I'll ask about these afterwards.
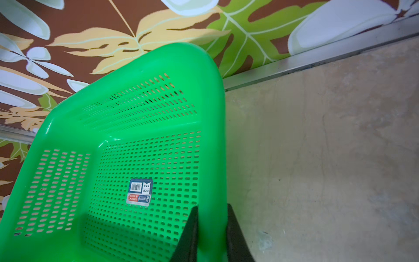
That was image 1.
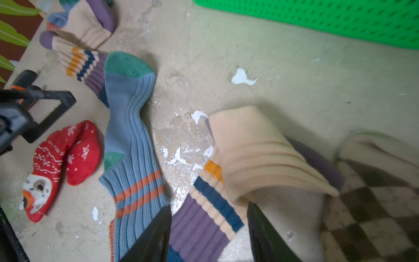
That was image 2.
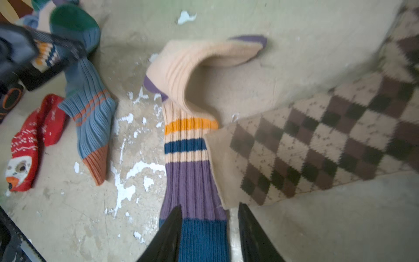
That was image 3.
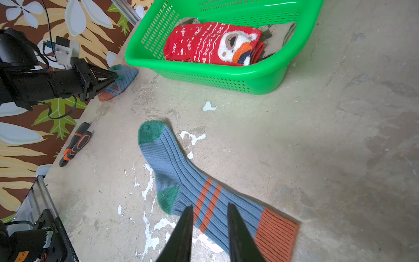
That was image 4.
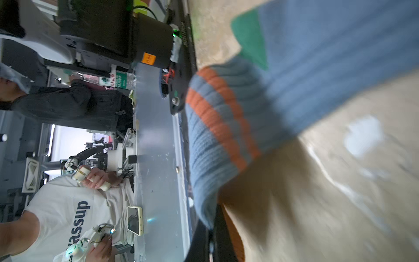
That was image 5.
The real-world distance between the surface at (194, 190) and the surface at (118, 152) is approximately 86.1 centimetres.
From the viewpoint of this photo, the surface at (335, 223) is 7.5 centimetres away.
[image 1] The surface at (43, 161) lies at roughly 25.0 centimetres from the camera.
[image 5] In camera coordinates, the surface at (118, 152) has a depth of 79.7 centimetres.
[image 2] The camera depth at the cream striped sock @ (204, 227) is 16.0 centimetres.
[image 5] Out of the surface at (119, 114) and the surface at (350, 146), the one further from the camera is the surface at (119, 114).
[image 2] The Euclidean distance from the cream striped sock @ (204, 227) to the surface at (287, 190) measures 9.5 centimetres.
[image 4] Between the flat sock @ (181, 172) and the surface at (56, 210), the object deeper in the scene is the surface at (56, 210).
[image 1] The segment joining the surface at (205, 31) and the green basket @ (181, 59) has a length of 9.2 centimetres.
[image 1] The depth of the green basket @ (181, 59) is 12.8 centimetres.
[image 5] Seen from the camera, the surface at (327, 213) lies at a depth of 7.8 centimetres.
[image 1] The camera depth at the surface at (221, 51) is 21.8 centimetres.
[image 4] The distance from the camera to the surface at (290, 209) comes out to 18.1 centimetres.
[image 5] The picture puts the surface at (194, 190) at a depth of 8.7 centimetres.
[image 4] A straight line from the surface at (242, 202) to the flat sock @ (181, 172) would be 11.6 centimetres long.
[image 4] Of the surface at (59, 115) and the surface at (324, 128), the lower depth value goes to the surface at (324, 128).
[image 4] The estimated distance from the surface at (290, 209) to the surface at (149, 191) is 24.3 centimetres.
